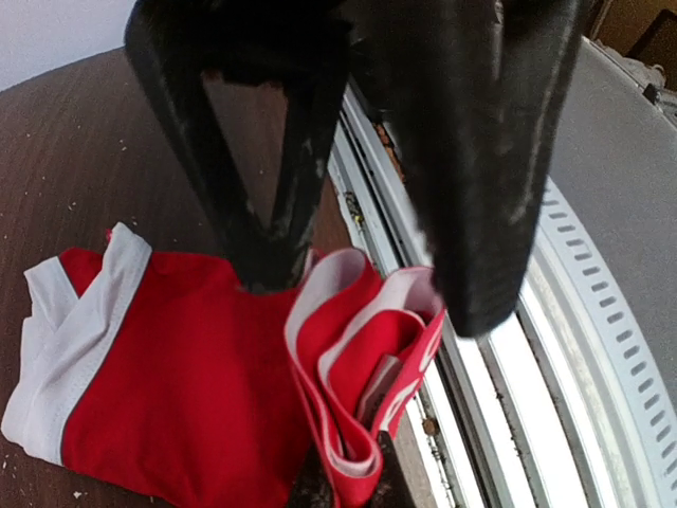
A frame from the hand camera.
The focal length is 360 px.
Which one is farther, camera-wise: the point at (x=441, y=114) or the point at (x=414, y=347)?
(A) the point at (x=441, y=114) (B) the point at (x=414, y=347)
B
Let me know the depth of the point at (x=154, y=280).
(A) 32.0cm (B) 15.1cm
B
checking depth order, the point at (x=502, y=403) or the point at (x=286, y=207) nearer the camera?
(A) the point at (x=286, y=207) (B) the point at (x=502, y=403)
A
